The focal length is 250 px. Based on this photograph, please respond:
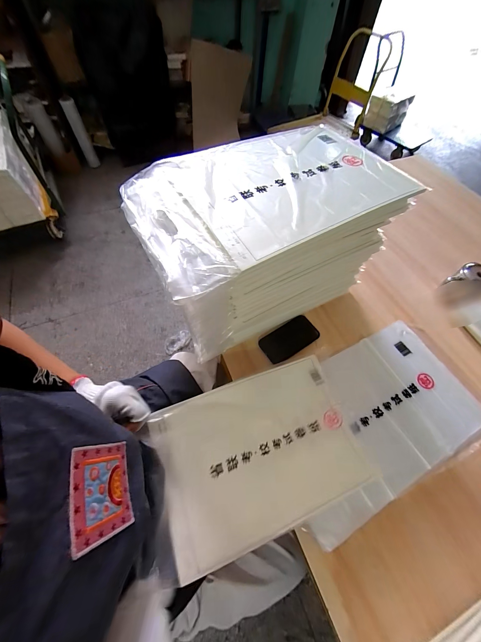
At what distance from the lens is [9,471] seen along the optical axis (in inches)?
6.81

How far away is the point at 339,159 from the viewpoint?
1.497 ft

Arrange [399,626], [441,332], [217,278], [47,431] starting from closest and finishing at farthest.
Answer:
[47,431] → [217,278] → [399,626] → [441,332]

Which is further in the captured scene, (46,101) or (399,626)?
(46,101)

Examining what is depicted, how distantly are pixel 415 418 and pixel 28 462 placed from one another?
0.658 metres

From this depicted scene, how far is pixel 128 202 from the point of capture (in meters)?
0.399

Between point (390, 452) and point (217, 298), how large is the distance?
1.548 feet

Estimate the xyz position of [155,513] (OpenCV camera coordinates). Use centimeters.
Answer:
(-11.8, 26.7, 34.1)

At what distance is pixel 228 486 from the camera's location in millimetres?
424

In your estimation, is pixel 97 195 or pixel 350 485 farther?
pixel 97 195

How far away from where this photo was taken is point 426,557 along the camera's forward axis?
42.5 cm

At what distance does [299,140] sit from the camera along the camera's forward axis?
48.2 cm

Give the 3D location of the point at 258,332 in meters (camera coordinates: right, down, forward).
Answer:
(0.045, 0.028, 0.604)

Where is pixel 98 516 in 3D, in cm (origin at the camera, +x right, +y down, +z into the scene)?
(-13.0, 17.9, 22.6)

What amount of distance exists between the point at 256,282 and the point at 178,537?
414 millimetres

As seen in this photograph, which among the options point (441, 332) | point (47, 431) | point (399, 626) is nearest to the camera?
point (47, 431)

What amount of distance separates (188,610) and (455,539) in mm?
472

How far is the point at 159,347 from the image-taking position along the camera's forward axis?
154.0 centimetres

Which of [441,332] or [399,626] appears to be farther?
[441,332]

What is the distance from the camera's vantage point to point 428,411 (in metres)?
0.548

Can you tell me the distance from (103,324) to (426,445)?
1.681m

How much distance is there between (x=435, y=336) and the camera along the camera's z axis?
0.648m

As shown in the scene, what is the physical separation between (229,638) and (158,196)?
1.474m
